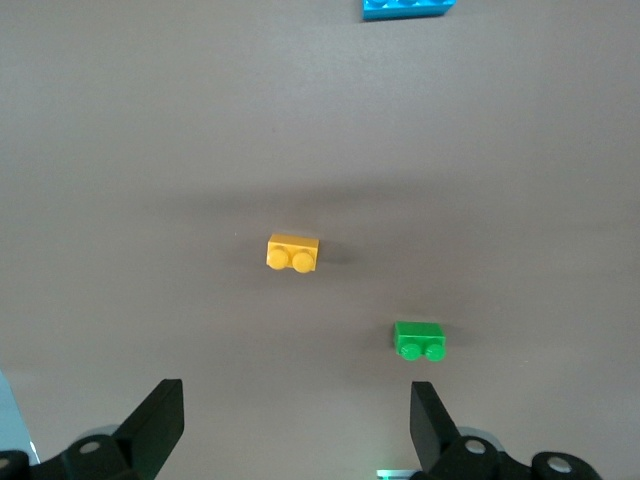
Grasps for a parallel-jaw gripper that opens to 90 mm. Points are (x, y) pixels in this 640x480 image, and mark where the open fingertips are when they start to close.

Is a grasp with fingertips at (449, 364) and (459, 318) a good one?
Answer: No

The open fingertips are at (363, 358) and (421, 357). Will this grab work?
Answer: No

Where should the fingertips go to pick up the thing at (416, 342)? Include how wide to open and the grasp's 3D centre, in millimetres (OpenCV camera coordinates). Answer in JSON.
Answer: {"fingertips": [[413, 361], [423, 315]], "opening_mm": 74, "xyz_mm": [132, 132, 538]}

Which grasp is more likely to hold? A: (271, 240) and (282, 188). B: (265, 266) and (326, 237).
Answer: B

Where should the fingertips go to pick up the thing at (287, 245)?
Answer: [[287, 275], [299, 226]]

